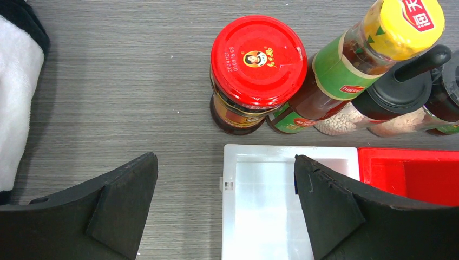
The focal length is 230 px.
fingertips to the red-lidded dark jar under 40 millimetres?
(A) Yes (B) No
B
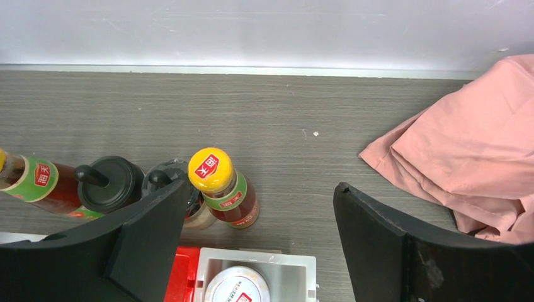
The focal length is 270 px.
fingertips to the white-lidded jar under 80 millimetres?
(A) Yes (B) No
B
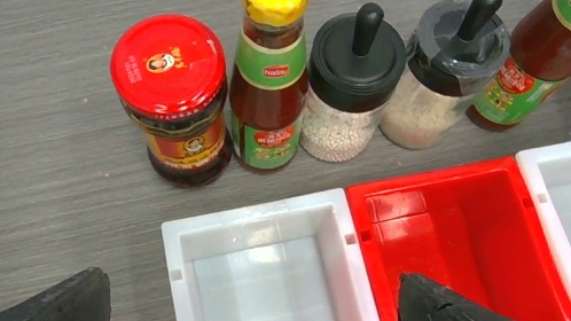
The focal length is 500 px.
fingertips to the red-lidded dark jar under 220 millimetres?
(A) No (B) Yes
B
